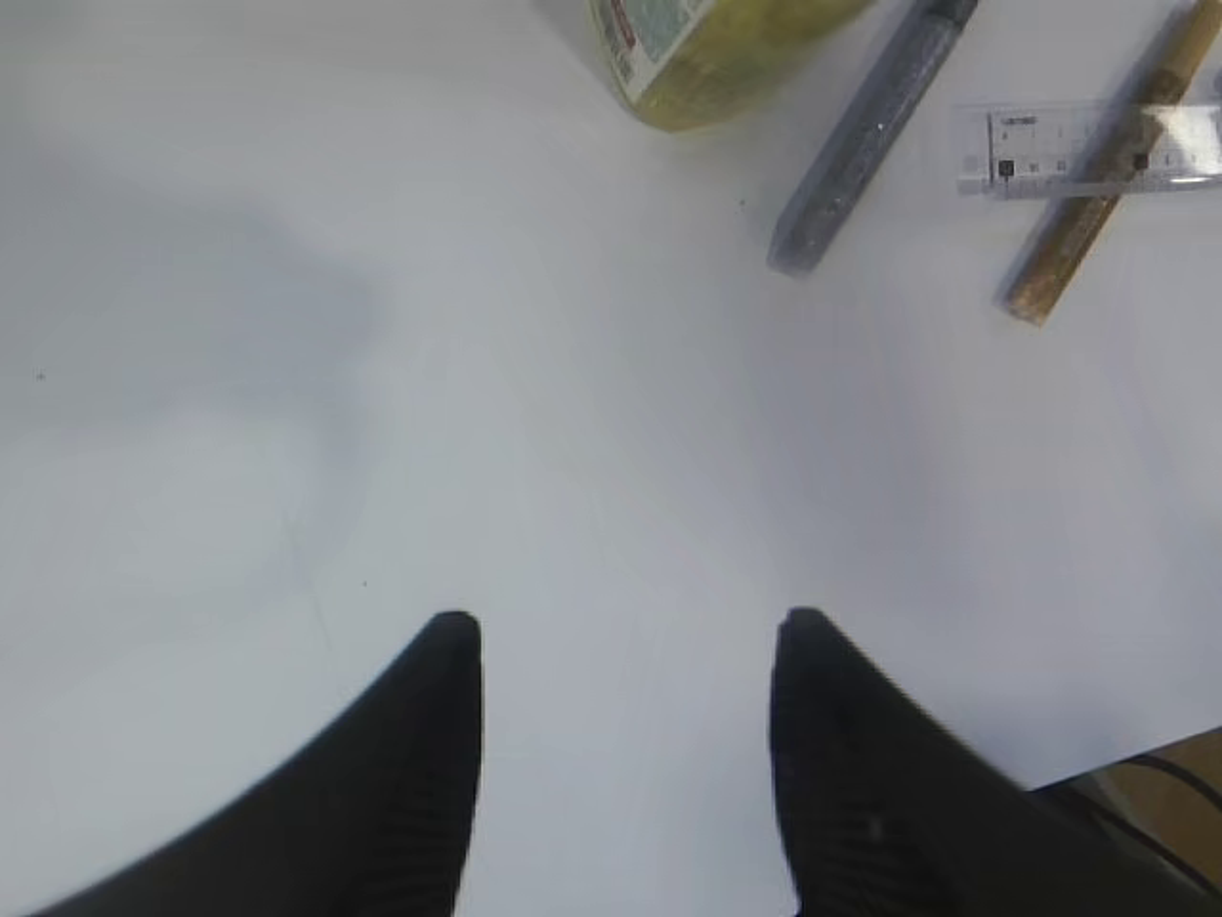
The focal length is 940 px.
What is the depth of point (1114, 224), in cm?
33.8
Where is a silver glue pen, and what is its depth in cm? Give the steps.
Pixel: (837, 180)
Edges: (846, 115), (892, 143)
Size in pixels = √((892 − 846)² + (143 − 115)²) = 54 px
Actual size ≈ 1.8 cm
Depth = focal length × actual size ÷ size in pixels = 940 × 1.8 ÷ 54 = 31.3 cm
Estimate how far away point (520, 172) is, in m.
0.301
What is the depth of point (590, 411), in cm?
30.8
